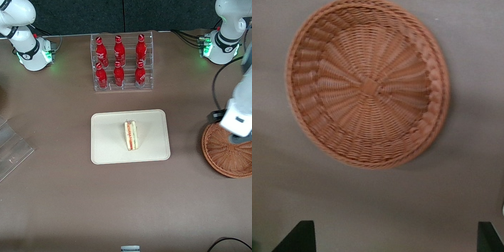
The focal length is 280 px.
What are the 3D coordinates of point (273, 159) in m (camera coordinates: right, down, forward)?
(-0.231, 0.075, 0.658)

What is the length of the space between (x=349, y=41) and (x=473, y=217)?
42.4 cm

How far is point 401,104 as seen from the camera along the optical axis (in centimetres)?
51.3

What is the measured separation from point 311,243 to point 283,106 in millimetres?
495

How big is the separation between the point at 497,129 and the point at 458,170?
11.2cm

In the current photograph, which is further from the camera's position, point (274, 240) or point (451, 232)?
point (274, 240)

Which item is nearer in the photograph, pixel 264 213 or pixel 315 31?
pixel 315 31

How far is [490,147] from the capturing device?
1.619ft

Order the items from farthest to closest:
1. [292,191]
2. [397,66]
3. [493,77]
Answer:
[292,191] > [397,66] > [493,77]

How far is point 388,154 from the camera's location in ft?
1.726

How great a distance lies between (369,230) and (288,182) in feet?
0.710

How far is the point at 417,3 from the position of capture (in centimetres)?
46.7

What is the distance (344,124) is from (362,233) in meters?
0.269

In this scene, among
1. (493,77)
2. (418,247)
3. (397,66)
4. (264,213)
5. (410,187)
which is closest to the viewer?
(493,77)

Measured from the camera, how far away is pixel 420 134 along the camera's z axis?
0.495m

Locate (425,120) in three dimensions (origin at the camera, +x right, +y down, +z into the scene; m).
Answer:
(0.086, -0.010, 0.495)

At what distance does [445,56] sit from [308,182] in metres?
0.408

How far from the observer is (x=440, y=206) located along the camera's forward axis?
562 millimetres

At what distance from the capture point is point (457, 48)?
0.465 meters

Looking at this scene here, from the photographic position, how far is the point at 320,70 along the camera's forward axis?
546 millimetres

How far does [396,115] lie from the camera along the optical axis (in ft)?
1.713

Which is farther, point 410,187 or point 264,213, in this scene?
point 264,213

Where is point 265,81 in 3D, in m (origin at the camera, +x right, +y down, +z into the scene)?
(-0.226, -0.090, 0.605)
